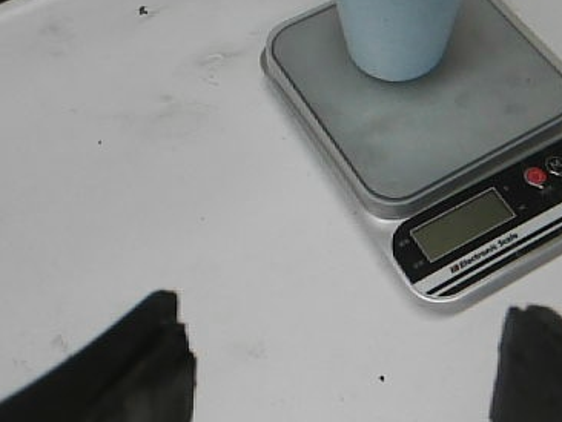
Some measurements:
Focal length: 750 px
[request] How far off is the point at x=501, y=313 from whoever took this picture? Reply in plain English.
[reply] The point at x=501, y=313 sits about 15.0 inches away.
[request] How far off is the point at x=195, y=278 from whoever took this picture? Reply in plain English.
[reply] The point at x=195, y=278 sits about 16.3 inches away.
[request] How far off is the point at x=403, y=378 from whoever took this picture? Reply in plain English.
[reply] The point at x=403, y=378 sits about 14.7 inches away.
